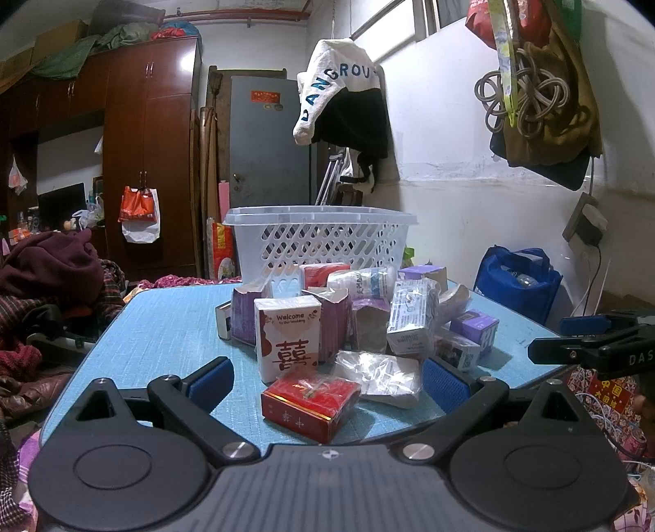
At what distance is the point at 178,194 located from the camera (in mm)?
2142

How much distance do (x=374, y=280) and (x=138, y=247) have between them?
246.2 cm

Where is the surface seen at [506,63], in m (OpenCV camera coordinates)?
(0.369, -0.468, 0.412)

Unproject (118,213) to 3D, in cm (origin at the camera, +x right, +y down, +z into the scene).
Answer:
(-169.8, -62.7, 200.3)

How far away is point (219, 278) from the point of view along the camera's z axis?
258.2 cm

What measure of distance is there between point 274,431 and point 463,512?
182 millimetres

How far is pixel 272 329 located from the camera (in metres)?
0.237

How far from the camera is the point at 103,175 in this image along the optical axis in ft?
6.117

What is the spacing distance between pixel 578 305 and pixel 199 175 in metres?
2.754

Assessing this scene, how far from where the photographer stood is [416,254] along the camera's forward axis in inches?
52.34

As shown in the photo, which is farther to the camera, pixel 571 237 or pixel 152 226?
pixel 152 226

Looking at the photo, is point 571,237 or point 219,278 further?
point 219,278

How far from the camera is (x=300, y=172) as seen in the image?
275.7 cm

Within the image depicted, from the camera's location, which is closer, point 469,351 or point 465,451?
point 465,451

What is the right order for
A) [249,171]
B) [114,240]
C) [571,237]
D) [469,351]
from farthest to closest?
[249,171]
[114,240]
[571,237]
[469,351]

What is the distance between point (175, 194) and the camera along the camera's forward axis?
7.008ft

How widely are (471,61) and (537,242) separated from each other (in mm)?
691

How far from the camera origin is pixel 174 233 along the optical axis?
2.220m

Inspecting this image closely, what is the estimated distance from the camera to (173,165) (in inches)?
80.99

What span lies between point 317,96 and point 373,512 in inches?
56.06

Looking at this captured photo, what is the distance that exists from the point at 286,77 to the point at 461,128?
239.0 centimetres

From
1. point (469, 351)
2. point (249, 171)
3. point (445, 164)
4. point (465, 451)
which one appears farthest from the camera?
point (249, 171)

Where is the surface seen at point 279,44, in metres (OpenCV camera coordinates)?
(-0.495, -2.567, 2.387)
